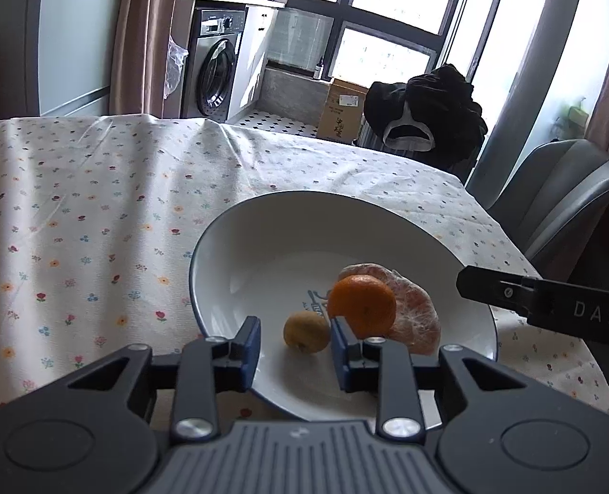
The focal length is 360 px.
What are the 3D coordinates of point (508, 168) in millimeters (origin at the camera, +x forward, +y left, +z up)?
(1144, -764, 289)

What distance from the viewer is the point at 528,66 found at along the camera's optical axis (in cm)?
95.0

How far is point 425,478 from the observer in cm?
4.6

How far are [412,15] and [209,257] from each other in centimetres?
277.7

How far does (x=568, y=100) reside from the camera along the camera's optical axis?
38.06 inches

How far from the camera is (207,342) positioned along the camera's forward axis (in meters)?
0.096

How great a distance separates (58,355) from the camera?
0.162 m

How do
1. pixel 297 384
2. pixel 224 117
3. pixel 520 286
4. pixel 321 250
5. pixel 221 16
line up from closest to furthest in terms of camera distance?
pixel 520 286
pixel 297 384
pixel 321 250
pixel 221 16
pixel 224 117

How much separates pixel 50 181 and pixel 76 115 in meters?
0.781

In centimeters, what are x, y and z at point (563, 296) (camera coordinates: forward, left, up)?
(10.7, -9.8, -1.9)

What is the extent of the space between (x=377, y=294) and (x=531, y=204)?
1125mm

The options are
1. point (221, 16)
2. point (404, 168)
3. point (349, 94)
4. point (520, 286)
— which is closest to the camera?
point (520, 286)

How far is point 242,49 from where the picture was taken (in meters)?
1.934

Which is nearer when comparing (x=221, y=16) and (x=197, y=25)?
(x=197, y=25)

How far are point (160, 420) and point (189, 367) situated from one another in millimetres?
104

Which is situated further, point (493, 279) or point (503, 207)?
point (503, 207)

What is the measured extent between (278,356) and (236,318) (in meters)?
0.033

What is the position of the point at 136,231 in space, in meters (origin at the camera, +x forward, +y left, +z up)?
(0.250, 0.129, 0.011)

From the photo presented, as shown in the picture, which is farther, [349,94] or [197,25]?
[349,94]

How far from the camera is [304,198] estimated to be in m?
0.285

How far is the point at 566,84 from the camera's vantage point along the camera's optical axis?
3.050 feet

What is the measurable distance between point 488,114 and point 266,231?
1587mm

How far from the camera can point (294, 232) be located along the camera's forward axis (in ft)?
0.899
